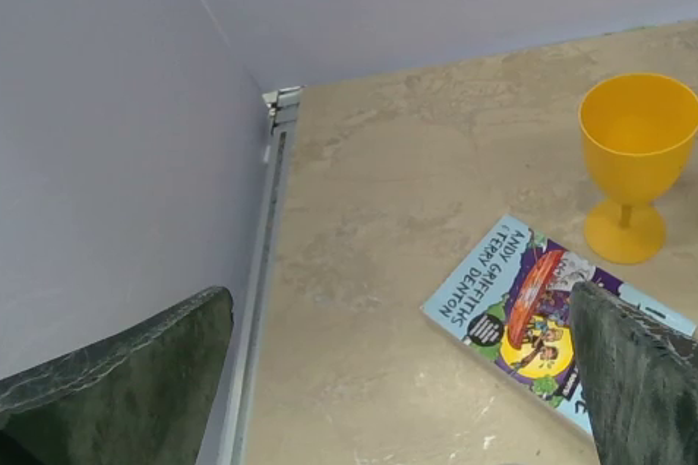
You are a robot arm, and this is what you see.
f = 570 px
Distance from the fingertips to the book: 15 inches.
